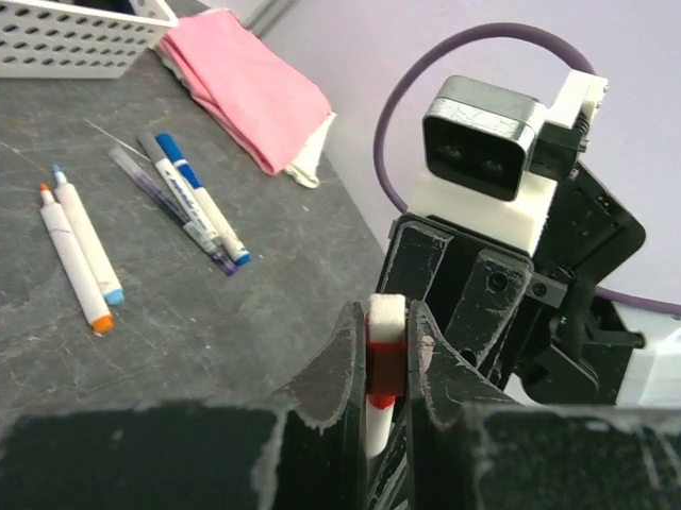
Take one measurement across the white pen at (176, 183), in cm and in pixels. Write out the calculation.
Real size ≈ 12.0 cm
Edge pixels: (144, 133), (216, 245)
Size in the image = √((216 − 144)² + (245 − 133)²) = 133 px
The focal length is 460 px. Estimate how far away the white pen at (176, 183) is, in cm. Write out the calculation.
Distance = focal length × real size ÷ size in the image = 460 × 12.0 ÷ 133 = 41.5 cm
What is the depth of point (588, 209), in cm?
24.7
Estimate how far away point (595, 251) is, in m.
0.257
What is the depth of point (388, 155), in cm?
74.4
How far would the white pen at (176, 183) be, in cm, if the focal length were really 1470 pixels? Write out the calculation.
Distance = focal length × real size ÷ size in the image = 1470 × 12.0 ÷ 133 = 132.6 cm
